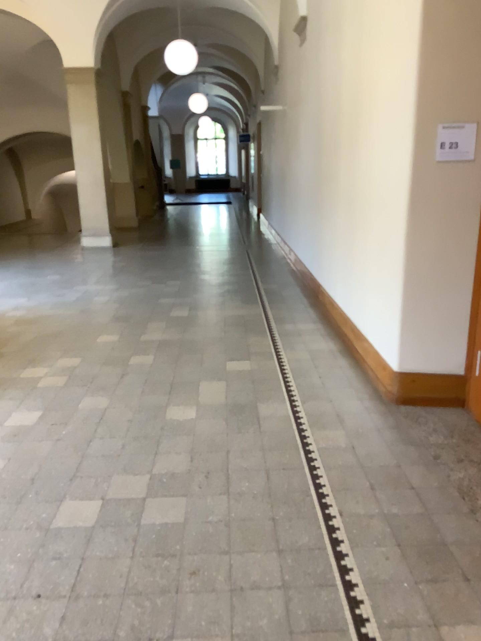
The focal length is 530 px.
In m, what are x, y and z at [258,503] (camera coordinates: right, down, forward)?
(0.09, 0.89, 2.49)

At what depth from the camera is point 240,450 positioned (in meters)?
2.96

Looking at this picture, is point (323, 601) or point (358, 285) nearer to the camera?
point (323, 601)

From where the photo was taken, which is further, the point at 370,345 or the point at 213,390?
the point at 370,345

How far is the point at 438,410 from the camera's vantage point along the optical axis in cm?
337

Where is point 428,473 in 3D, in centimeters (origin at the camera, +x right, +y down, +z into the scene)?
(96, 82, 269)

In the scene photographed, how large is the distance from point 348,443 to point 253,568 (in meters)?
1.11

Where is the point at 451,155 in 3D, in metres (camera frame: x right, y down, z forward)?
(1.23, -0.92, 3.06)

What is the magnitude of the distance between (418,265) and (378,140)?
1032mm

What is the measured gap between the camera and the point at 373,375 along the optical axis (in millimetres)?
3809

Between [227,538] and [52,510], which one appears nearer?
[227,538]

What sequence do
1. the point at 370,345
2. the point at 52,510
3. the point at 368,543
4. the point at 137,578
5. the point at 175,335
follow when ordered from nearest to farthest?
the point at 137,578, the point at 368,543, the point at 52,510, the point at 370,345, the point at 175,335

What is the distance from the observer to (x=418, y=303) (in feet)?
10.9

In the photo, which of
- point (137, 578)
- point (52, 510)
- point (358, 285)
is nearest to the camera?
point (137, 578)

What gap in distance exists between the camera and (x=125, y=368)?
4172 mm

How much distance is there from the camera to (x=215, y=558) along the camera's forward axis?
2141 millimetres

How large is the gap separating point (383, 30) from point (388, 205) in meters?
1.23

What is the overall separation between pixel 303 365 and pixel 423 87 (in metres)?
2.12

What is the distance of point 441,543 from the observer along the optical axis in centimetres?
220

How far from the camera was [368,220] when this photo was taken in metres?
3.98

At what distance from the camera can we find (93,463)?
284 cm

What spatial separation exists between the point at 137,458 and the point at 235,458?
0.53 m

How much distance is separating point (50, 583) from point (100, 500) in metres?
0.52
